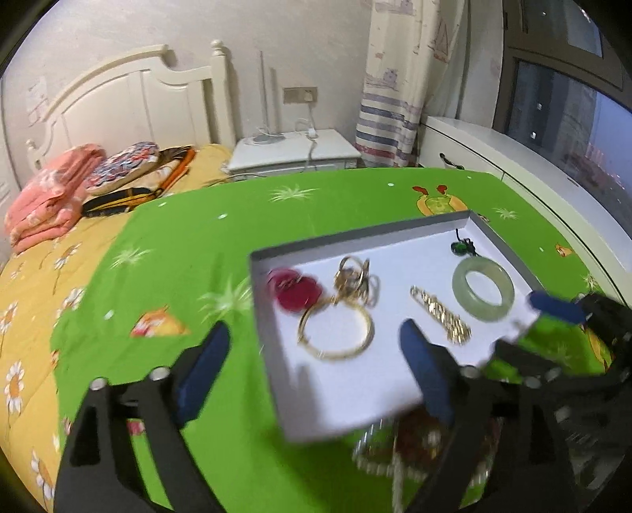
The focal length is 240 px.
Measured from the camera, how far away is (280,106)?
1.058 m

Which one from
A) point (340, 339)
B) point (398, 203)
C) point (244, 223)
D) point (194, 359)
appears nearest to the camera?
point (194, 359)

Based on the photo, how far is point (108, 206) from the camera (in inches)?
26.66

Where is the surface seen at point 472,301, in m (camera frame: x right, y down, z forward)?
(0.150, 0.040, 0.196)

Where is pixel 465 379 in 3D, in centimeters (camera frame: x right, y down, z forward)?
(5.3, 4.2, 6.6)

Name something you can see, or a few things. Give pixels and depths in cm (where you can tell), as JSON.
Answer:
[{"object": "grey-rimmed tray", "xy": [356, 237], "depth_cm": 25.3}, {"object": "jade bangle", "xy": [484, 294]}, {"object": "white cabinet", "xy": [494, 146], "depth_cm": 47.5}, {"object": "gold bangle", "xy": [336, 334]}, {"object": "gold brooch", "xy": [441, 314], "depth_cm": 20.1}, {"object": "red clip", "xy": [294, 292], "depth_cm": 20.4}]

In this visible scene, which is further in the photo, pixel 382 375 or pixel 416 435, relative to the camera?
pixel 382 375

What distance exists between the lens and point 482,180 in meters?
0.436

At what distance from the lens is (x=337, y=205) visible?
342mm

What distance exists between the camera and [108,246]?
0.559 meters

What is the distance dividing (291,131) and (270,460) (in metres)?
1.329

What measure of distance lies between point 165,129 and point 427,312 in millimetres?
1366

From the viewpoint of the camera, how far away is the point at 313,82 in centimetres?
99.6

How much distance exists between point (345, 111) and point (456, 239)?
1.146 metres

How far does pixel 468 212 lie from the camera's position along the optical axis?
28.1cm

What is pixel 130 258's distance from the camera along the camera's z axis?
0.268 m

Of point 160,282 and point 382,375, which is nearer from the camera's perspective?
point 382,375

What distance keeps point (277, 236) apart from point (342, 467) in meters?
0.251
